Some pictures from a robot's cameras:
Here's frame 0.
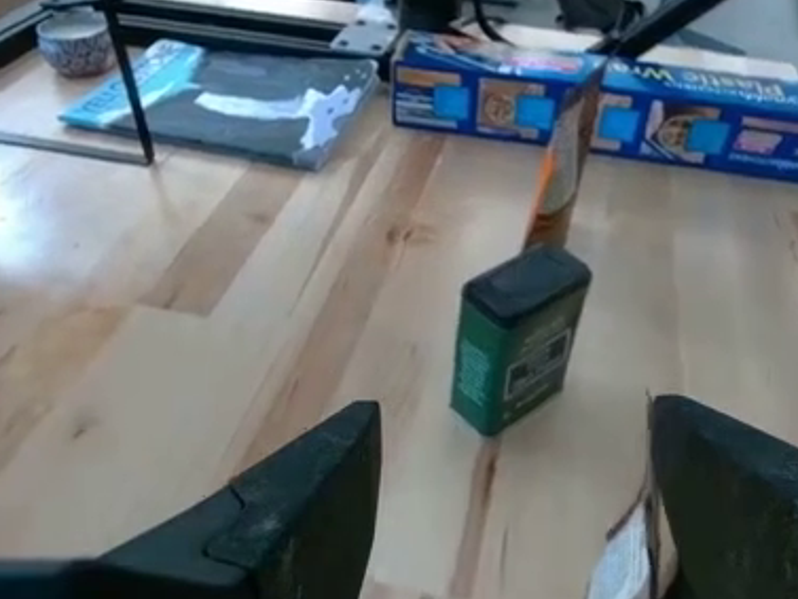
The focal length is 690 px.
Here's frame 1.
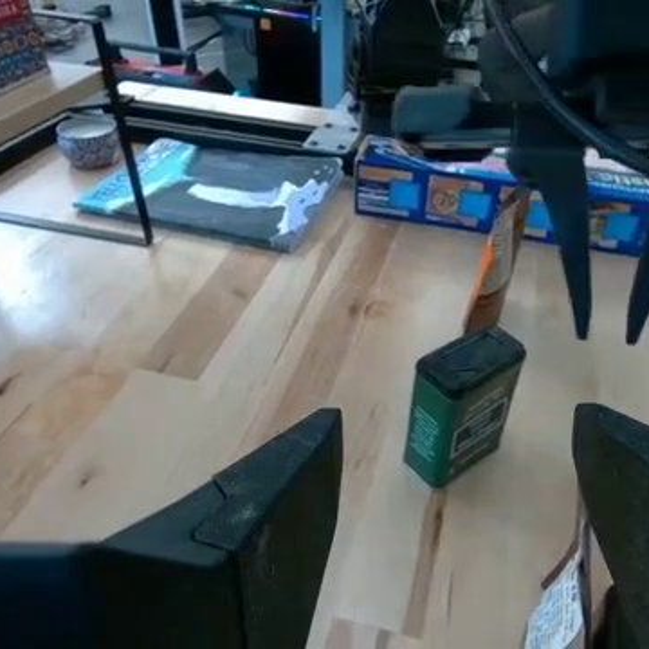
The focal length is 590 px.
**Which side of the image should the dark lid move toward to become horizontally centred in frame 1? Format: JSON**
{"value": "left"}

